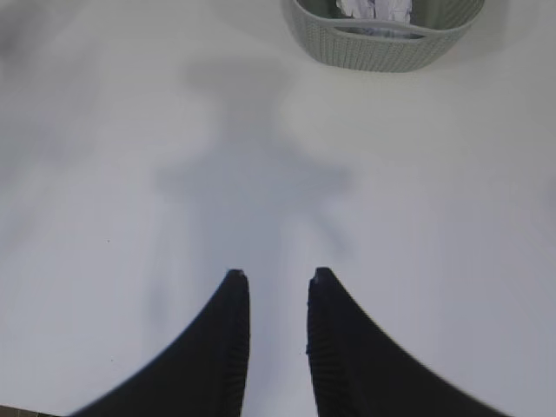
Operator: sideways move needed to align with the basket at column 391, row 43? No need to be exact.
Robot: Right by 9cm.
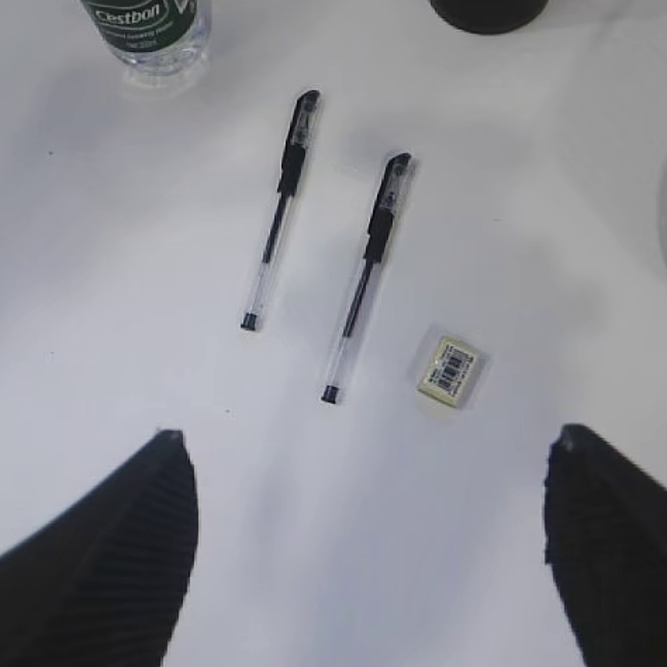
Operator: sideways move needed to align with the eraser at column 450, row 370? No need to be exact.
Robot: Right by 5cm.
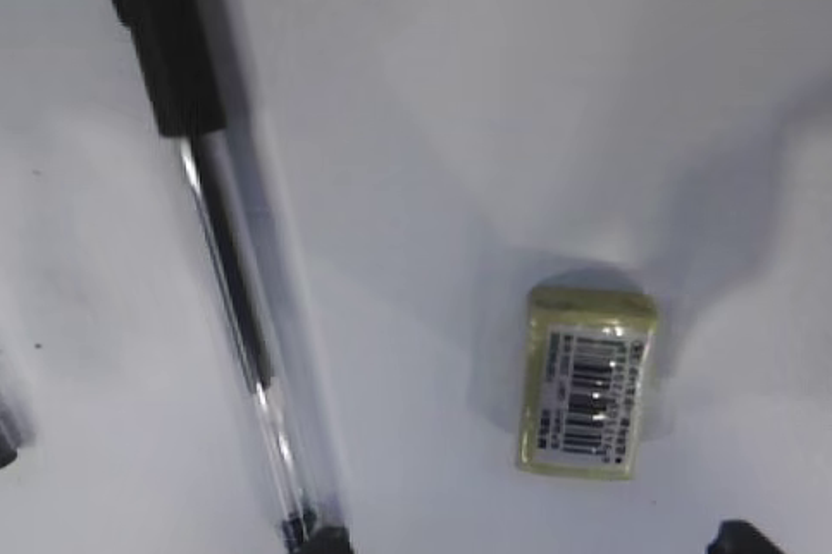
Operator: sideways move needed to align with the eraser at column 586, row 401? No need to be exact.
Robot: Right by 1cm.
